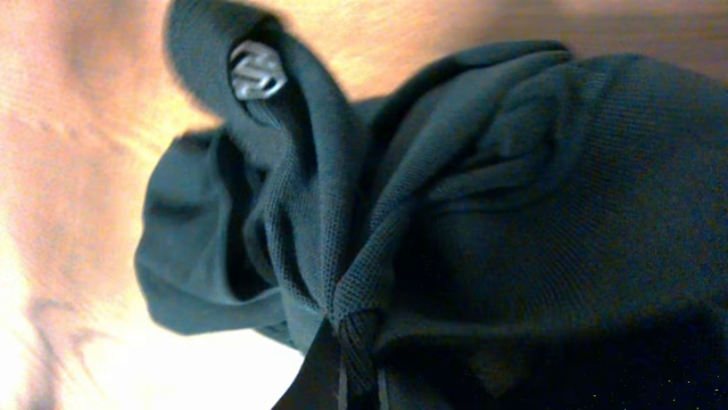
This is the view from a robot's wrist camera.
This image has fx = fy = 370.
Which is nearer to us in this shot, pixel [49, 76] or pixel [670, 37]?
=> Pixel [670, 37]
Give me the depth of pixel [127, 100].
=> 37.6 cm
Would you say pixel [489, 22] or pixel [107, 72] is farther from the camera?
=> Pixel [107, 72]
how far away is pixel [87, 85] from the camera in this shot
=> 40.5 cm
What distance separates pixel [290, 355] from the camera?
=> 29.1 cm
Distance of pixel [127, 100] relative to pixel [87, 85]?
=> 7.4 cm
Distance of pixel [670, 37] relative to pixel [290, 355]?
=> 32.0 cm
